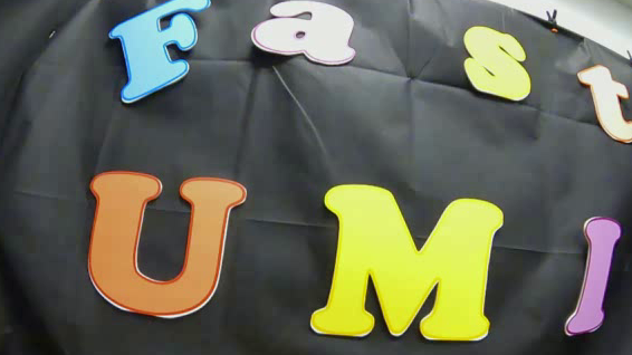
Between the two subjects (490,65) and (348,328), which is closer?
(348,328)

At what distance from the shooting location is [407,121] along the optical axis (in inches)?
27.29

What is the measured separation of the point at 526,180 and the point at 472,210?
17.4cm

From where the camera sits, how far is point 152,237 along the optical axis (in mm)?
585

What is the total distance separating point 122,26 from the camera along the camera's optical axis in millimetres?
705

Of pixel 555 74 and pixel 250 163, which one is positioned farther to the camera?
pixel 555 74

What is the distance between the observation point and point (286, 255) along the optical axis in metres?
0.601

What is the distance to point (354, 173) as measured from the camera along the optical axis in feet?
2.138

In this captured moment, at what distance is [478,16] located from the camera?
847mm

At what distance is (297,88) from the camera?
0.684 meters

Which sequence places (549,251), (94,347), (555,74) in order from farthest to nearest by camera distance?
(555,74) > (549,251) > (94,347)

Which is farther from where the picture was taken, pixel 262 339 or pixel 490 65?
pixel 490 65

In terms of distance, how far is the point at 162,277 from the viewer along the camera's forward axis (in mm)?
564

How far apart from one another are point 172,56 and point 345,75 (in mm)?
368

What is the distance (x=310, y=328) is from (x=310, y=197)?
264mm

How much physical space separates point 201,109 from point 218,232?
27.8 centimetres

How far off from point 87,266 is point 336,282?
46.7 cm

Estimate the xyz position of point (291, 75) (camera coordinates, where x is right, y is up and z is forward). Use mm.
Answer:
(-44, 234, 689)

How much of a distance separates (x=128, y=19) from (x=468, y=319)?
105.9cm

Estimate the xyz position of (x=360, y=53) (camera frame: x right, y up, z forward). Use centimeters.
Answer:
(9.9, 31.5, 74.5)

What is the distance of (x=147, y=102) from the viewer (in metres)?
0.665

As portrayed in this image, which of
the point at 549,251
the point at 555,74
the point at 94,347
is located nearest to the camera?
the point at 94,347

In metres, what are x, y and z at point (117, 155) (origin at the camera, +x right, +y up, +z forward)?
(-0.383, 0.066, 0.627)
